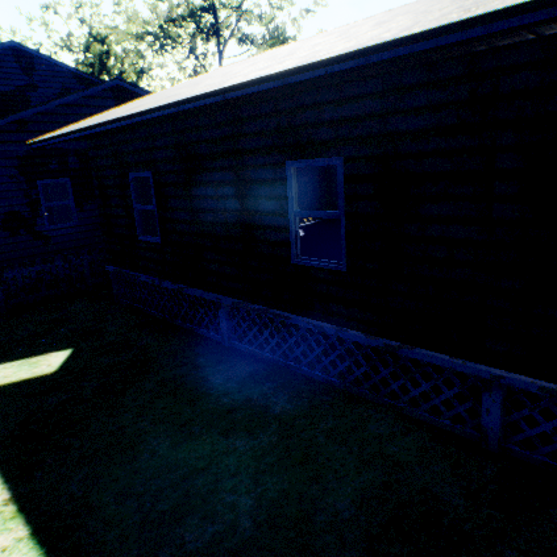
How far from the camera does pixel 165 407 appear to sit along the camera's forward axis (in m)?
6.55

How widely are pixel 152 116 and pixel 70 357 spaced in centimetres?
520

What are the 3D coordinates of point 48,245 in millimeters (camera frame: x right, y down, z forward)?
(-7631, -1097, 13584)

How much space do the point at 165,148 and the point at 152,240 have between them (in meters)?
2.25

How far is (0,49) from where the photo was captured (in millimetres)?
19823

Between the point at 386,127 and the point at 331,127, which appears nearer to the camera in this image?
the point at 386,127

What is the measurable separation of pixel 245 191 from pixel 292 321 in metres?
2.34

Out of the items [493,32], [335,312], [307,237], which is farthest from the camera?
[307,237]

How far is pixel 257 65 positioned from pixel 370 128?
122 inches

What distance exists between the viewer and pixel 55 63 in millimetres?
21226

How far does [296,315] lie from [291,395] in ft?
4.18

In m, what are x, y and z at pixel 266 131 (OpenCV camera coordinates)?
(-0.19, -2.29, 6.47)

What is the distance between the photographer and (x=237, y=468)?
17.0 ft

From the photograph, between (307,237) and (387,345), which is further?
(307,237)

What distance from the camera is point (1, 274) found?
1151cm

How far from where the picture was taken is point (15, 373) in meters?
7.97

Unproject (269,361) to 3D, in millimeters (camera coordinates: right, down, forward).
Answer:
(-184, 1529, 7853)

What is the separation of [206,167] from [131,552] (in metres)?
5.93

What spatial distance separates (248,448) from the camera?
18.1ft

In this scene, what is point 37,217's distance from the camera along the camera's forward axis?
1322 cm

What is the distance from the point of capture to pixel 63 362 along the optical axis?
8.30 meters

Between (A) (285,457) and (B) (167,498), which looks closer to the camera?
(B) (167,498)

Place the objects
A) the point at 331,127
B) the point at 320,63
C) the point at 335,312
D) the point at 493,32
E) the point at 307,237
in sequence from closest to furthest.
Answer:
the point at 493,32, the point at 320,63, the point at 331,127, the point at 335,312, the point at 307,237
